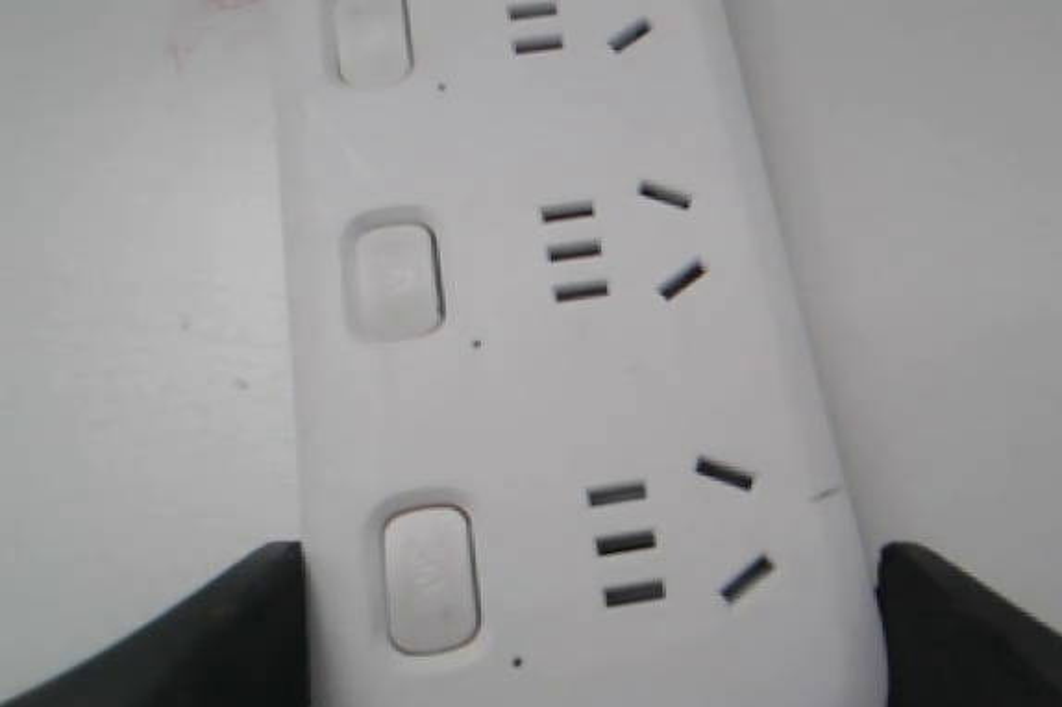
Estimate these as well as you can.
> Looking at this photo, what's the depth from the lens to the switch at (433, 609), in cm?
10.8
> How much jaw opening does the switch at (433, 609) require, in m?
0.011
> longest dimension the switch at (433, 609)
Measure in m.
0.017
